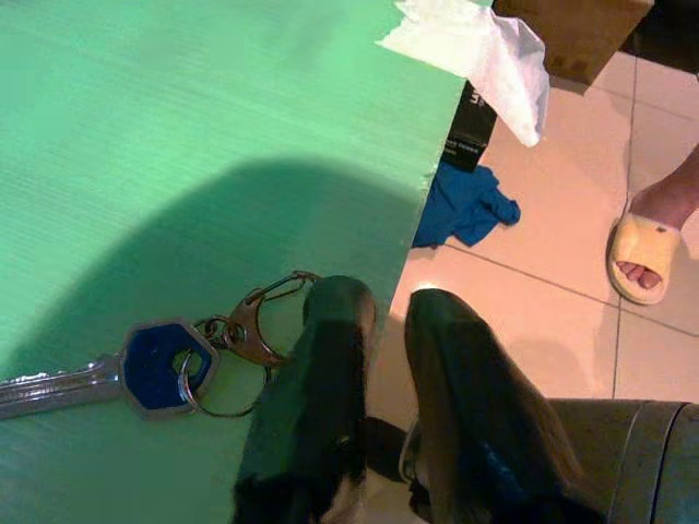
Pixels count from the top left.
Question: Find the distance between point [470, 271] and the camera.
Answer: 82.3 centimetres

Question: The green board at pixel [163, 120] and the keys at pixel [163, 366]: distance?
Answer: 8.1 centimetres

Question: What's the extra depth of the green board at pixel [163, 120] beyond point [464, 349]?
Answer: 6.9 centimetres

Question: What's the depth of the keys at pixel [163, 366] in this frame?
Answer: 10.7 centimetres

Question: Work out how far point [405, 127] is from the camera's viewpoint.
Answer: 15.2 centimetres

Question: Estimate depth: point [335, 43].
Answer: 16.7 centimetres

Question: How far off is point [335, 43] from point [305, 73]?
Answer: 2.0 centimetres

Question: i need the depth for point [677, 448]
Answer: 17.0 centimetres

